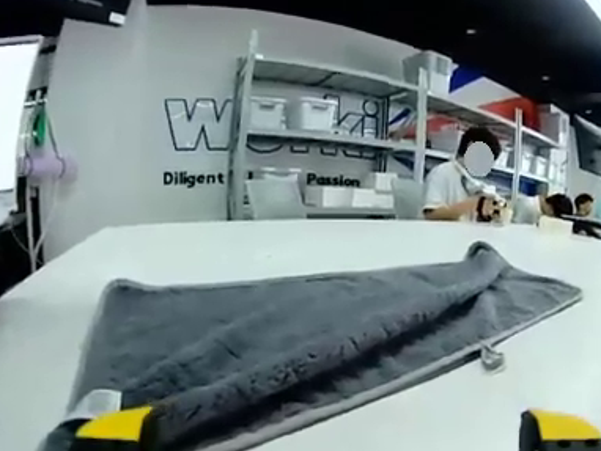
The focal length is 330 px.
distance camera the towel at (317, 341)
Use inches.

About 10.1 inches

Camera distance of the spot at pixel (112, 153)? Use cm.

About 227.6 centimeters

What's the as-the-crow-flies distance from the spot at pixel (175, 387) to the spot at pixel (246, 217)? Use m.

About 2.191 meters

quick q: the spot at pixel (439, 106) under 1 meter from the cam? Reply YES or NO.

NO

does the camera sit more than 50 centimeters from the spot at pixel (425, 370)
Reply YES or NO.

NO

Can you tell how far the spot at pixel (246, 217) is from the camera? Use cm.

About 236.6 centimeters

